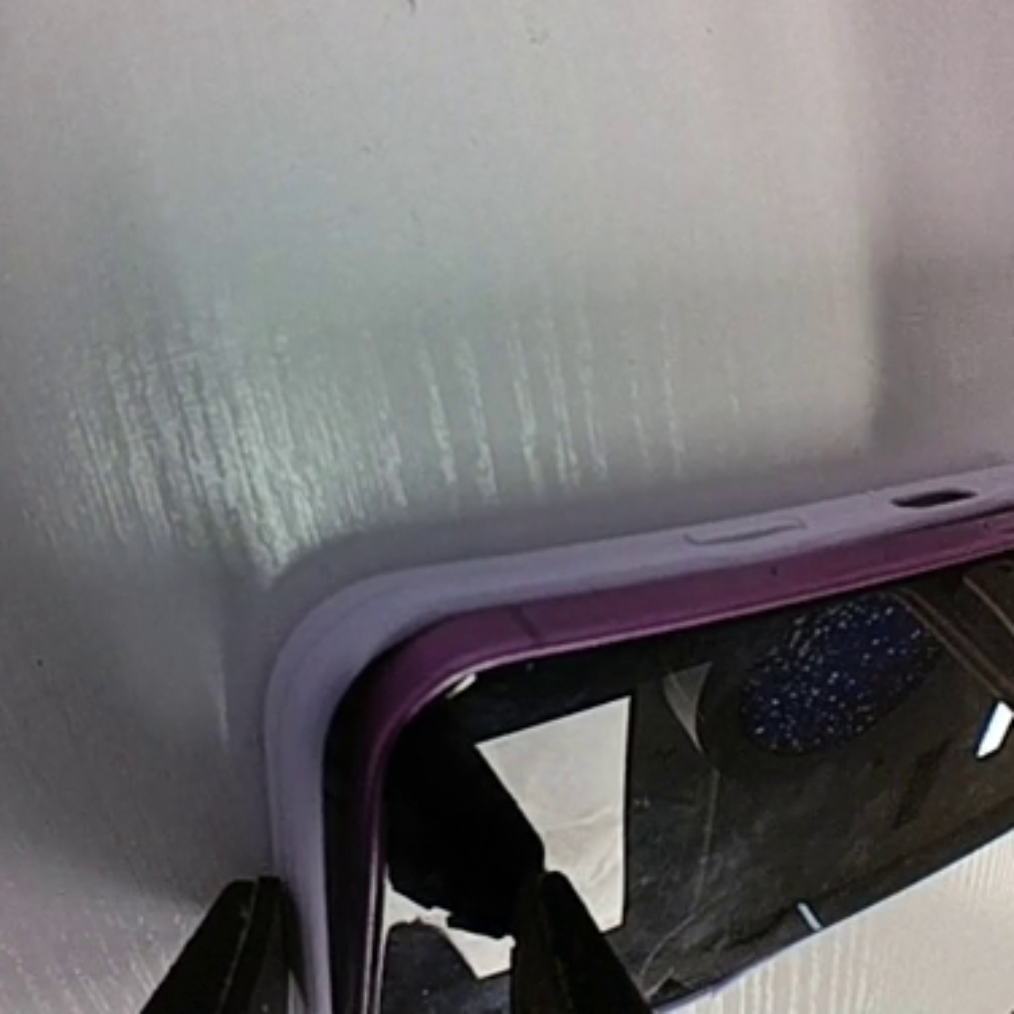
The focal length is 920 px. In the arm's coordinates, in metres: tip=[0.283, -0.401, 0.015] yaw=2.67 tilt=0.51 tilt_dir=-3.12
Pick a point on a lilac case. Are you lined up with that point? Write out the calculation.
Lilac case: at (376, 613)
Going straight down, the gripper lands at: (392, 923)
Gap right in the picture ≈ 0.000 m
Gap up in the picture ≈ 0.037 m
Picture right, in the arm's axes = (cos(yaw), sin(yaw)) = (cos(2.67), sin(2.67)) = (-0.891, 0.454)
Picture up, in the arm's axes = (-sin(yaw), cos(yaw)) = (-0.454, -0.891)
Move = gap right × picture right + gap up × picture up = 0.000 × (-0.891, 0.454) + 0.037 × (-0.454, -0.891) = (-0.017, -0.033) m
New position = tip + move = (0.283, -0.401) + (-0.017, -0.033) = (0.266, -0.434) m
Length of the move = √((-0.017)² + (-0.033)²) = 0.037 m
Lined up (within 0.02 m)? 0.037 ≥ 0.02, so no
